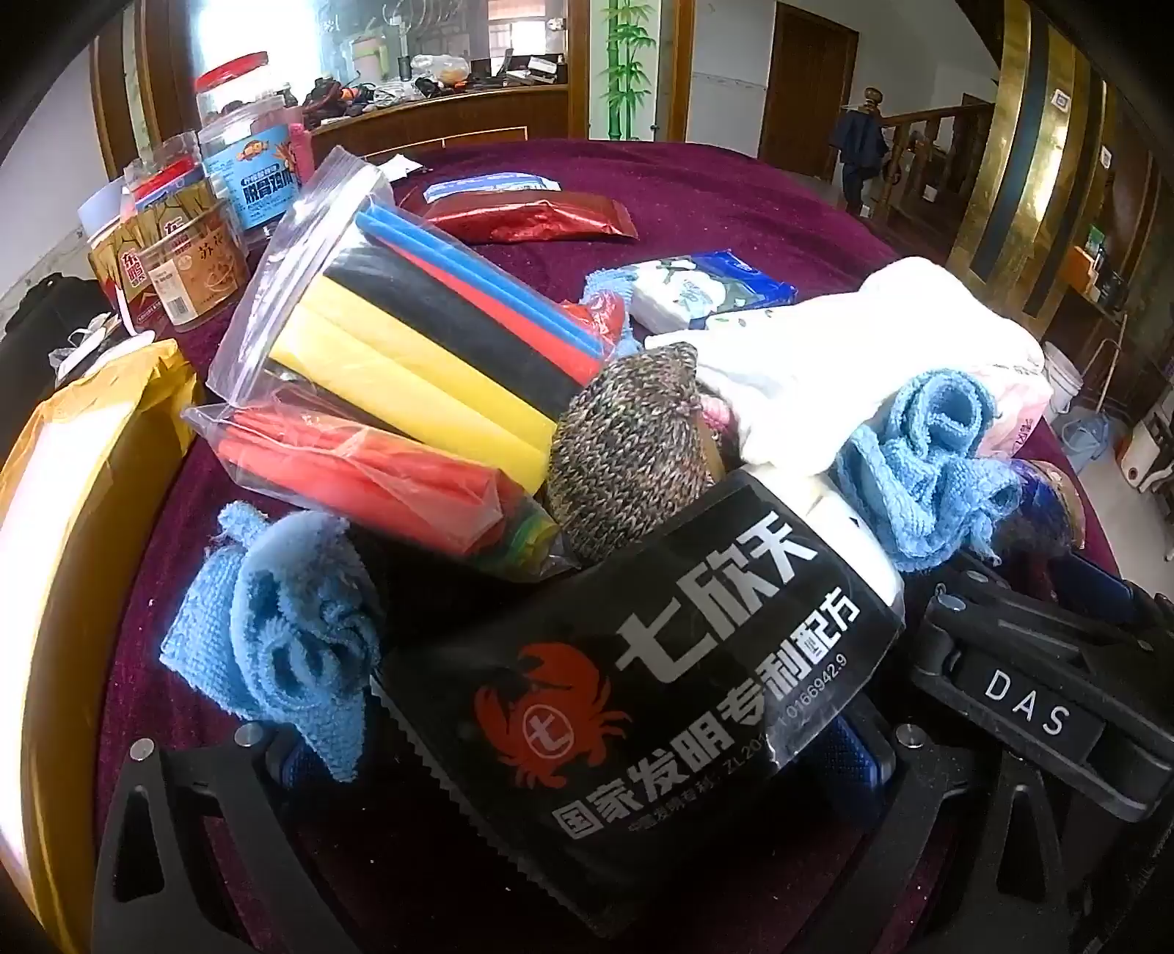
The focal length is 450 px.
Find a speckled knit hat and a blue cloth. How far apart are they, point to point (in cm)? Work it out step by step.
Speckled knit hat: pixel (625, 455), depth ≈ 9.2 cm
Blue cloth: pixel (915, 481), depth ≈ 8.6 cm
Gap in the image plane ≈ 7.1 cm
Depth gap = 9.2 − 8.6 = 0.6 cm
Distance = √(gap in the image plane² + depth gap²) = √(7.1² + 0.6²) = 7.1 cm
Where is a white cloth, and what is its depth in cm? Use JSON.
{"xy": [805, 372], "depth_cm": 10.3}
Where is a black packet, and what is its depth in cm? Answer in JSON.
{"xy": [605, 723], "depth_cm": 6.9}
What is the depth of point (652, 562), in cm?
8.0
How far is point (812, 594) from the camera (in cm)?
7.3
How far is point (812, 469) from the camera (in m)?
0.095
